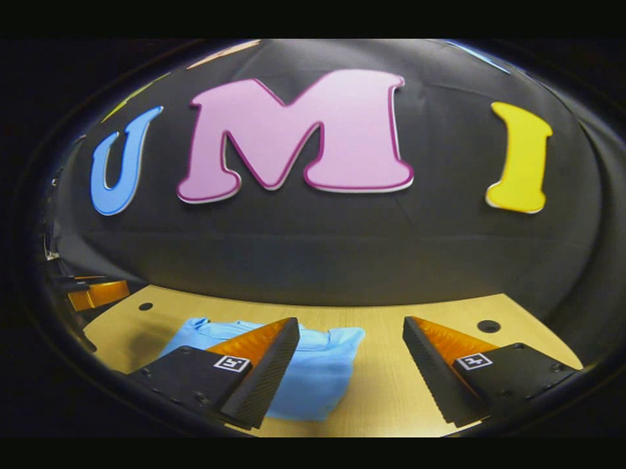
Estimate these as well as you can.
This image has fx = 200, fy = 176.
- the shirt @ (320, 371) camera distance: 10 inches
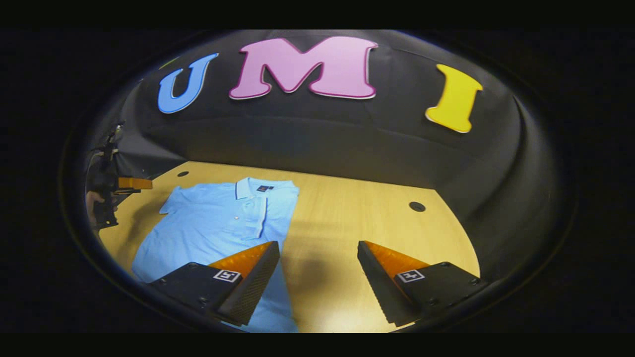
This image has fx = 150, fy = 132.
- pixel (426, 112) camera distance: 10 inches
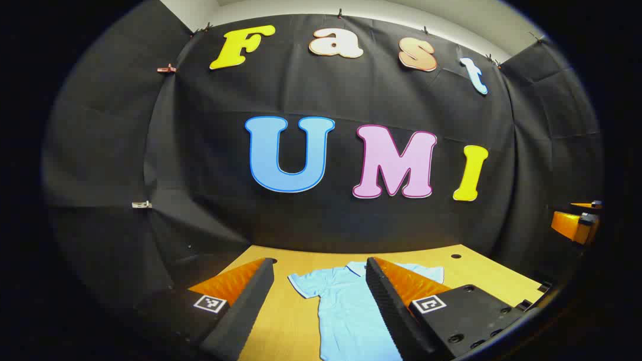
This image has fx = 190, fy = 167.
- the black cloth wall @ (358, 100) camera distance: 26 inches
